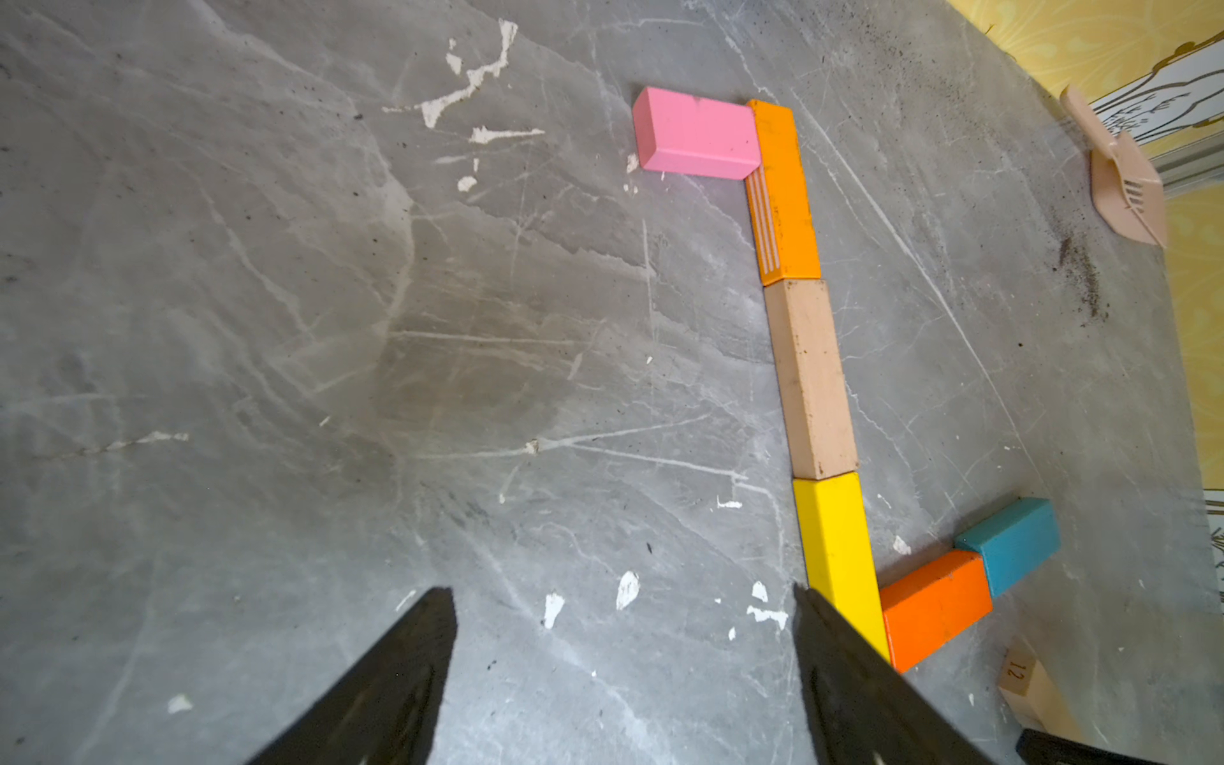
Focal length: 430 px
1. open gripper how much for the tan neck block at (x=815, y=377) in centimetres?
About 3 cm across.
